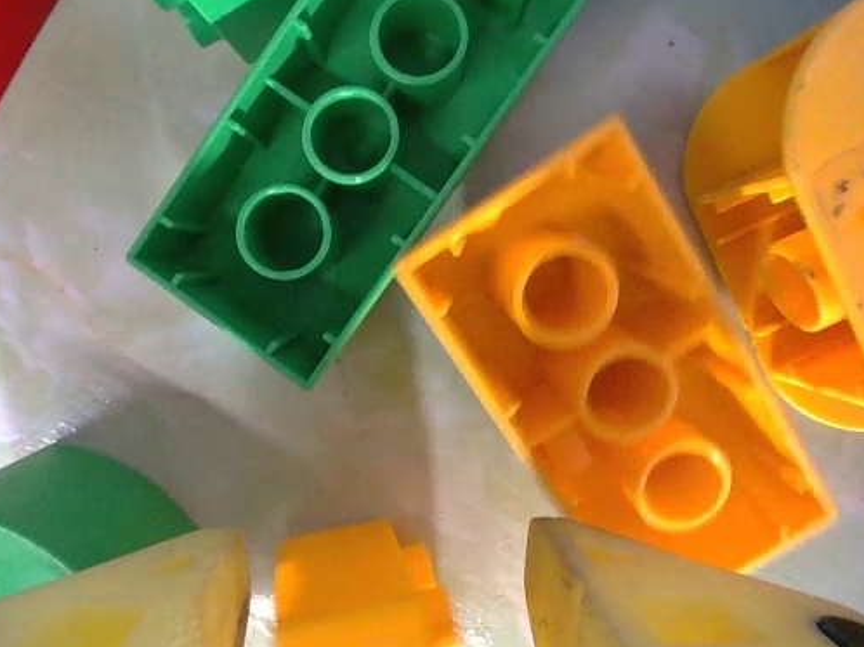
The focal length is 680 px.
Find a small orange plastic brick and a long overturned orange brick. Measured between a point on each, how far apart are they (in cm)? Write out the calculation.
Small orange plastic brick: pixel (347, 607), depth ≈ 9.5 cm
Long overturned orange brick: pixel (613, 344), depth ≈ 9.0 cm
Difference in the image plane ≈ 5.2 cm
Depth difference = 9.5 - 9.0 = 0.5 cm
Total distance = sqrt(difference in the image plane^2 + depth difference^2) = sqrt(5.2^2 + 0.5^2) = 5.2 cm
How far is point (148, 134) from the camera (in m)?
0.115
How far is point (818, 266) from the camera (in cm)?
8.6
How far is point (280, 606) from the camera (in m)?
0.100
